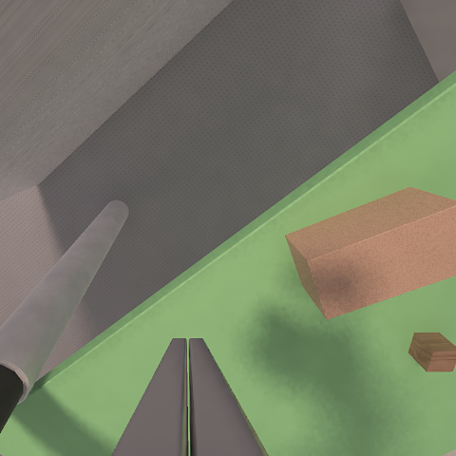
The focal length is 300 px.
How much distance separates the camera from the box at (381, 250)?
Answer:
28.9 centimeters.
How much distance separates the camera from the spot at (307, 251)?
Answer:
30.8 centimeters.
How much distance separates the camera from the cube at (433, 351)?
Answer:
37.8 centimeters.
